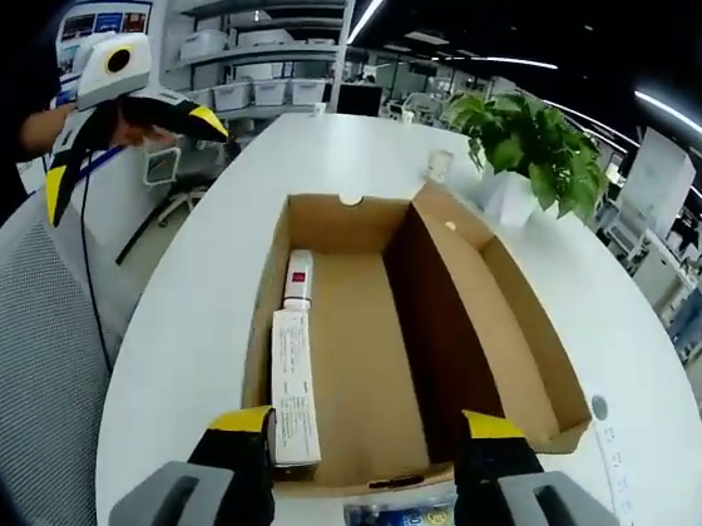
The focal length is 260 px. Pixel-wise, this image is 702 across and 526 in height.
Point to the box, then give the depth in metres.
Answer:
(367, 343), 0.259 metres

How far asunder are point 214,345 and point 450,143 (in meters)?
1.281

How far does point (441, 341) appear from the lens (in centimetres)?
21.4

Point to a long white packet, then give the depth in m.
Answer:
[293,387], 0.154 m

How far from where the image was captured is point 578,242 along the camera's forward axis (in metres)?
0.559

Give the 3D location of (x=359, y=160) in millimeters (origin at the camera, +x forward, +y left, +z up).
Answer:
(691, -20, 282)

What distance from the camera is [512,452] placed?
5.9 centimetres

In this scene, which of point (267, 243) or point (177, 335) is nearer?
point (177, 335)

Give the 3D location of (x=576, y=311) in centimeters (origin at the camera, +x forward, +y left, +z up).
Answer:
(33.3, -39.1, -7.3)

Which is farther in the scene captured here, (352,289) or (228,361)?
(352,289)

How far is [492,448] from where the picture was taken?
64mm

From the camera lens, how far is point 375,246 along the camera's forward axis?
359 mm

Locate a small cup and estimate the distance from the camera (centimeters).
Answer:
[439, 163], 61.2 centimeters

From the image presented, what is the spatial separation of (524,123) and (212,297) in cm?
58.9

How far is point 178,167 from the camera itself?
1.546 meters

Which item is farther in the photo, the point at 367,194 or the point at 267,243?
the point at 367,194

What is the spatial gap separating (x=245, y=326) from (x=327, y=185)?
365 mm

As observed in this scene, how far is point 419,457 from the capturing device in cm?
17.1

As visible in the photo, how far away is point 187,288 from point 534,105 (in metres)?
0.601

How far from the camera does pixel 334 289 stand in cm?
31.0
